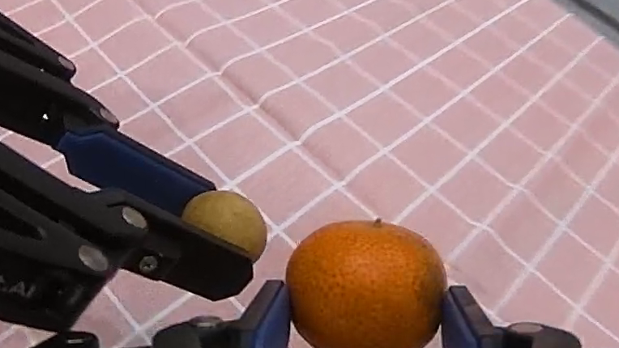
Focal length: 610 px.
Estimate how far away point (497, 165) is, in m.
0.39
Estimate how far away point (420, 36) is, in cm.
46.8
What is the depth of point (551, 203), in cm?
38.0
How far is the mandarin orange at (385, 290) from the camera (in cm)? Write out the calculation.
Real span ≈ 3.8 cm
Edge pixels: (289, 294), (446, 289)
Span in the image = √((446 - 289)² + (294 - 289)²) = 157 px
Depth = focal length × real span / span in the image = 610 × 3.8 / 157 = 14.8 cm
